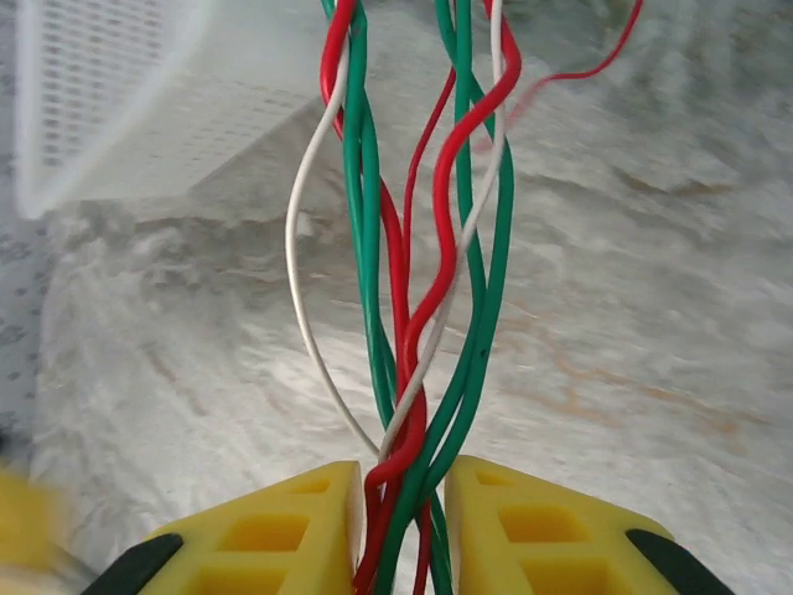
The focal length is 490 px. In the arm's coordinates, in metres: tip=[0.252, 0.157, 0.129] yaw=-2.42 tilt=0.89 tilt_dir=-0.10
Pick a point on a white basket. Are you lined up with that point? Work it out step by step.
White basket: at (141, 93)
Going straight down, the gripper lands at: (403, 481)
Gap right in the image ≈ -0.152 m
Gap up in the image ≈ 0.148 m
Image right, in the arm's axes = (cos(yaw), sin(yaw)) = (cos(-2.42), sin(-2.42)) = (-0.751, -0.661)
Image up, in the arm's axes = (-sin(yaw), cos(yaw)) = (0.661, -0.751)
Move = gap right × image right + gap up × image up = -0.152 × (-0.751, -0.661) + 0.148 × (0.661, -0.751) = (0.212, -0.011) m
New position = tip + move = (0.252, 0.157) + (0.212, -0.011) = (0.464, 0.146) m
Distance to move = √(0.212² + (-0.011)²) = 0.212 m
Lined up (within 0.02 m)? 0.212 ≥ 0.02, so no
